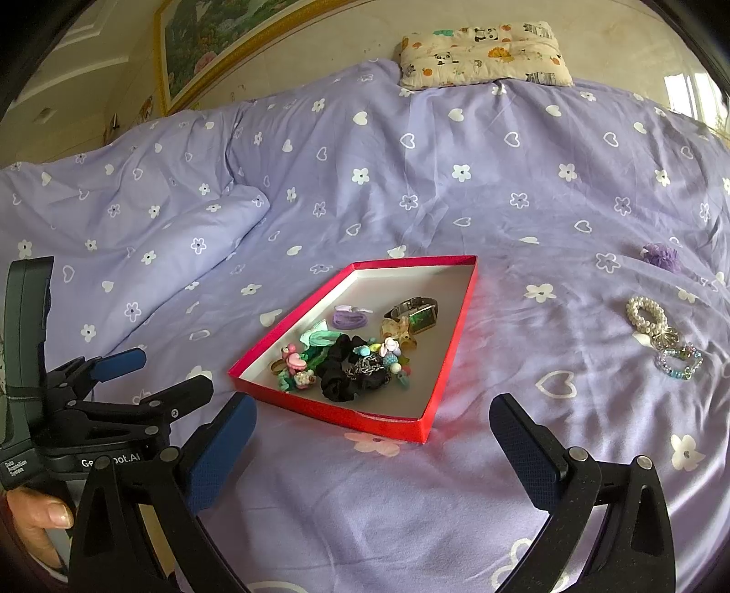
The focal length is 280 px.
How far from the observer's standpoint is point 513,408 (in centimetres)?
8.9

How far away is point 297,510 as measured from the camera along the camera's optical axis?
13.4cm

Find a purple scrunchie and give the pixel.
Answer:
[659, 255]

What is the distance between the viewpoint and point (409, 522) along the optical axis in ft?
0.378

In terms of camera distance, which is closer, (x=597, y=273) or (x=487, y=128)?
(x=597, y=273)

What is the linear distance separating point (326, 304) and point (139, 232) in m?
0.671

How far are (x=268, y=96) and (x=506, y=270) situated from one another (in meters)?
1.024

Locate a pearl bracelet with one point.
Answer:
[645, 314]

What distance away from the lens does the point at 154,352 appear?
1.227 ft

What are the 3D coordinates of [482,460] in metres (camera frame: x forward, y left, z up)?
(0.149, -0.070, -0.092)

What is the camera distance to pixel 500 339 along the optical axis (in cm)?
25.5

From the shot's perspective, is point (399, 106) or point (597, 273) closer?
point (597, 273)

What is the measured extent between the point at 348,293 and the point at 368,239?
7.59 inches

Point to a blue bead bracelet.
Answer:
(680, 362)

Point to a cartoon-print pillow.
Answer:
(483,52)

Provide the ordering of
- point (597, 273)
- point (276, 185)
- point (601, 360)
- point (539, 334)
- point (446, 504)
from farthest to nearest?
point (276, 185) > point (597, 273) > point (539, 334) > point (601, 360) > point (446, 504)

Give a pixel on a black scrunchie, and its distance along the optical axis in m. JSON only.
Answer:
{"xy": [337, 370], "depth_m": 0.243}

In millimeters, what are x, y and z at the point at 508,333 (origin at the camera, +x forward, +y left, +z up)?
(259, -139, -20)

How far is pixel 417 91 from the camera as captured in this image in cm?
52.0

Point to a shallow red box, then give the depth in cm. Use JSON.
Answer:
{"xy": [450, 346], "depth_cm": 21.9}

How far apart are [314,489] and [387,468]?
0.046 meters

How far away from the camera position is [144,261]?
514 millimetres

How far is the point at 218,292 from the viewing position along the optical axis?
53.1 centimetres
